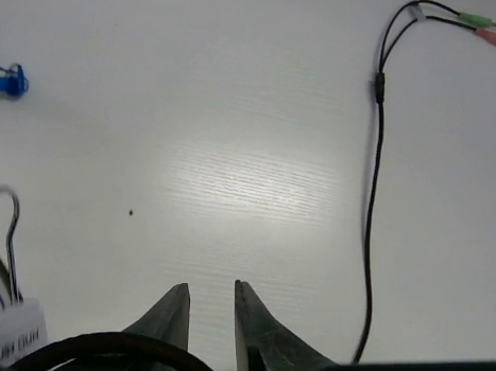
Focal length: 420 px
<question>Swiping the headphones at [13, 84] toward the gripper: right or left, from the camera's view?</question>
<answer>Right.</answer>
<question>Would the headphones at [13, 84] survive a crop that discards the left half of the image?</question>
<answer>No.</answer>
